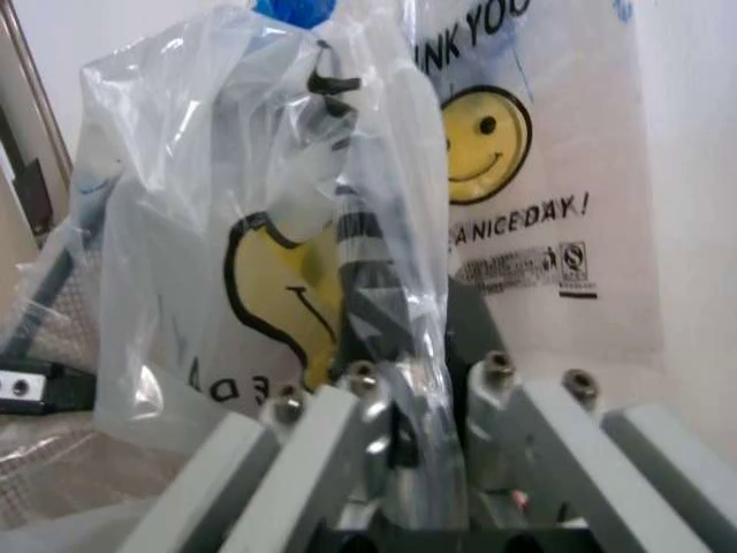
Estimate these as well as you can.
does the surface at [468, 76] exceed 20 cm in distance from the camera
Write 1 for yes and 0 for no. 1
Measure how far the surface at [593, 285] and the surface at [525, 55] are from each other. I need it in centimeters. 17 cm
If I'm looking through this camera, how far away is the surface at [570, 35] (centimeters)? 30 cm
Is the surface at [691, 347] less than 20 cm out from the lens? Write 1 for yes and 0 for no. 0
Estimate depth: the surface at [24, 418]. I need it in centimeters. 17 cm
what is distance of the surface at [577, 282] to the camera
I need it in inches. 14 in
